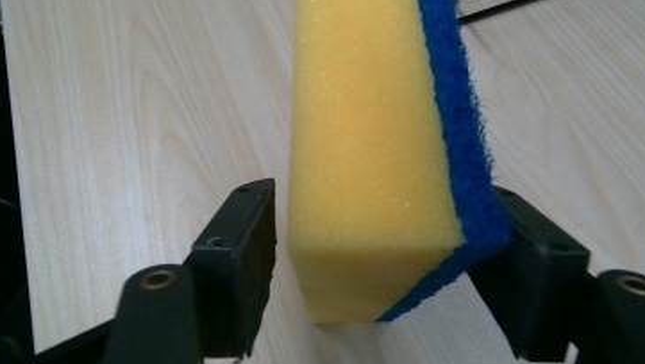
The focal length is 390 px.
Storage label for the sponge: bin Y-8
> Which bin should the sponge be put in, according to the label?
The sponge should go in bin Y-8.
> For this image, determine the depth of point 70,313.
Roughly 15.8 centimeters.
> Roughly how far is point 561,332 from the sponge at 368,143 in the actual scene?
Roughly 5.1 centimeters.
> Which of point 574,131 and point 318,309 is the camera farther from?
Point 574,131.
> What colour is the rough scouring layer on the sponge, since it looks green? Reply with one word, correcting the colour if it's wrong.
Blue
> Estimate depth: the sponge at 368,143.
Roughly 6.5 centimeters.
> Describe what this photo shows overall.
A cleaning sponge with a soft foam body and a rough scouring layer is seen close up between the dark fingers of a gripper. Behind it is a pale surface with a wood-grain pattern.
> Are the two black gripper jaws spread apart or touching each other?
The two black gripper jaws are spread apart.
